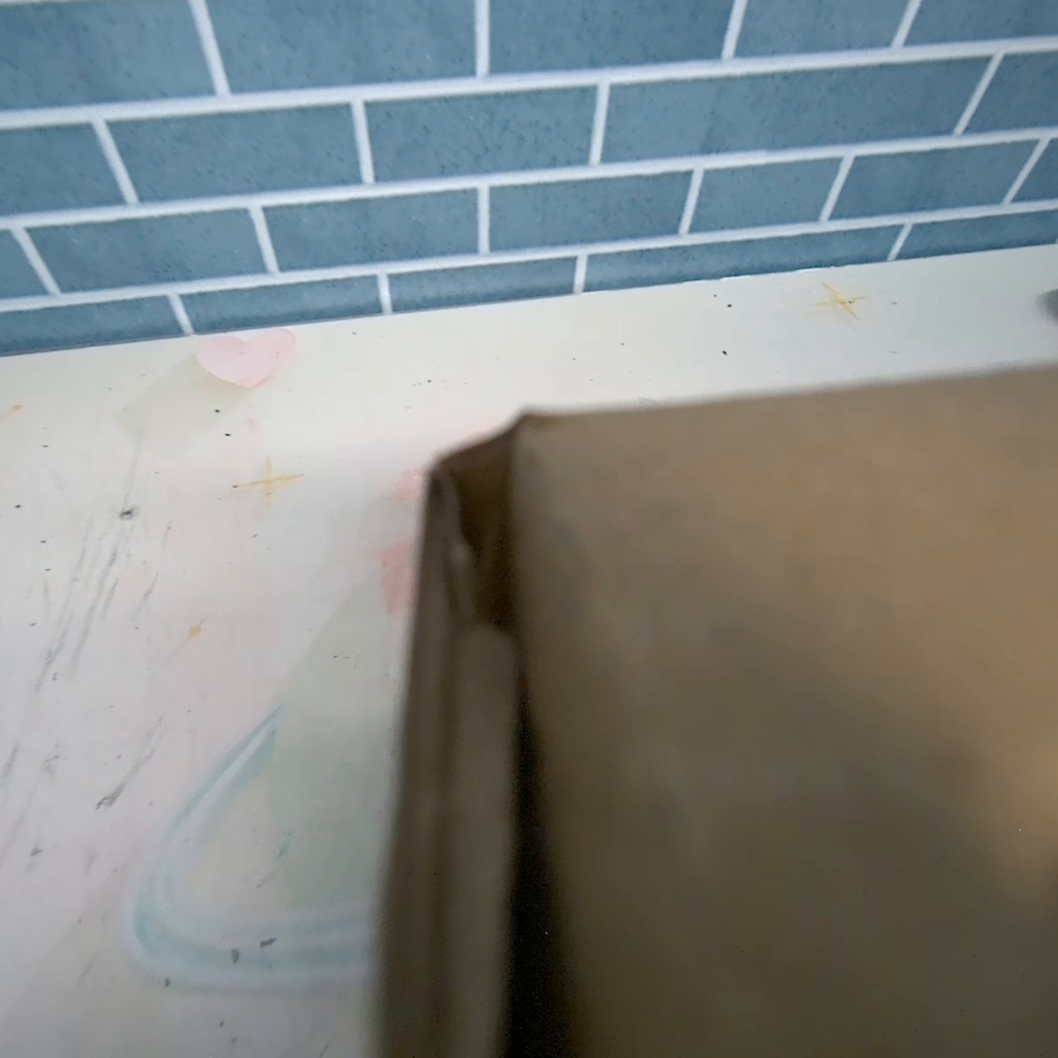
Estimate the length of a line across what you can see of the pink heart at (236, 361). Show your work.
True size ≈ 4.8 cm
Edge pixels: (201, 365), (290, 355)
Apparent size = √((290 − 201)² + (365 − 355)²) = 90 px
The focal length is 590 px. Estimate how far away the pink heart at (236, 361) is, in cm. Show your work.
Depth = focal length × true size / apparent size = 590 × 4.8 / 90 = 31.5 cm
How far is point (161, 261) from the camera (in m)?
0.340
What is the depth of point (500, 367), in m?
0.314
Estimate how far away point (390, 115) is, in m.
0.303
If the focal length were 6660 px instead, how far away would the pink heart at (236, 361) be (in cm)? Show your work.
Depth = focal length × true size / apparent size = 6660 × 4.8 / 90 = 355.2 cm
